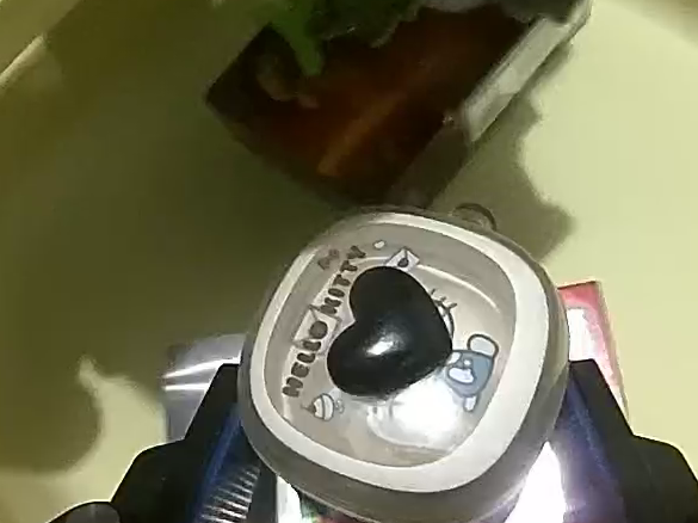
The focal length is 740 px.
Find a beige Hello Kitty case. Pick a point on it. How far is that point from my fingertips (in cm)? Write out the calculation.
Where the fingertips would meet: pixel (406, 398), depth ≈ 12.9 cm
Beige Hello Kitty case: pixel (395, 379), depth ≈ 9.1 cm
Forward = object depth − fingertip depth = 9.1 − 12.9 = -3.8 cm
Right of the fingertips ≈ -0.2 cm
Down from the fingertips ≈ -1.3 cm
Total distance = √(forward² + right² + down²) = √((-3.8)² + (-0.2)² + (-1.3)²) = 4.0 cm
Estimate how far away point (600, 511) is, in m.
0.08
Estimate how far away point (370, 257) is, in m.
0.10
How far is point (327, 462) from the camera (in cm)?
8.7
